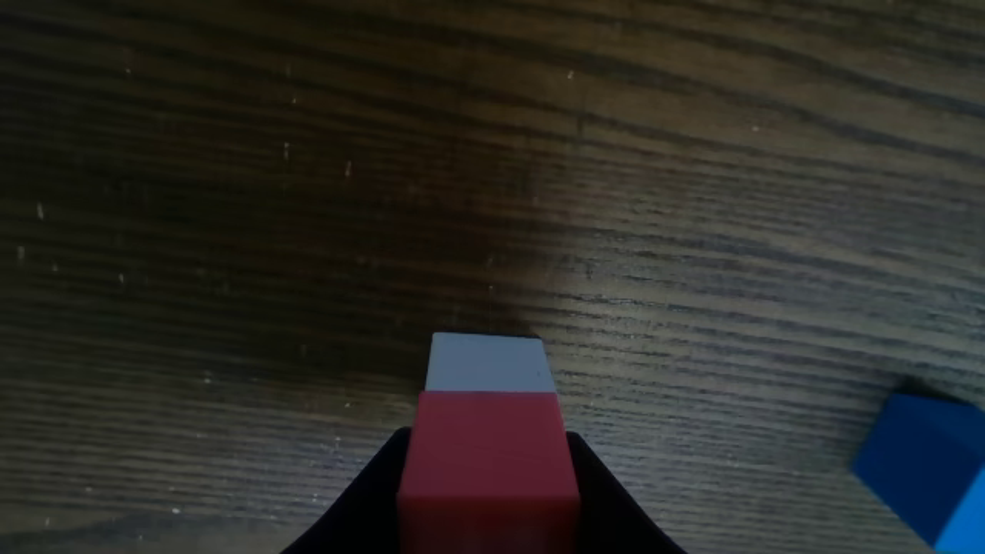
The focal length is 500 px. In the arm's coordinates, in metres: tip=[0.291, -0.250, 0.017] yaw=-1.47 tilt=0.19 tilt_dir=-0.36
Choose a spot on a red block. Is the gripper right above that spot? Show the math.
Red block: pixel (491, 447)
Going straight down, the gripper lands at: (476, 390)
Error right in the image ≈ -0.001 m
Error up in the image ≈ 0.013 m (measured parallel to the ground, though from here the point appears below the landing spot)
Image right, in the arm's axes = (cos(yaw), sin(yaw)) = (cos(-1.47), sin(-1.47)) = (0.101, -0.995)
Image up, in the arm's axes = (-sin(yaw), cos(yaw)) = (0.995, 0.101)
Move = error right × image right + error up × image up = -0.001 × (0.101, -0.995) + 0.013 × (0.995, 0.101) = (0.013, 0.002) m
Target = tip + move = (0.291, -0.250) + (0.013, 0.002) = (0.304, -0.248) m
Distance to move = √(0.013² + 0.002²) = 0.013 m
Lined up (within 0.02 m)? 0.013 < 0.02, so yes
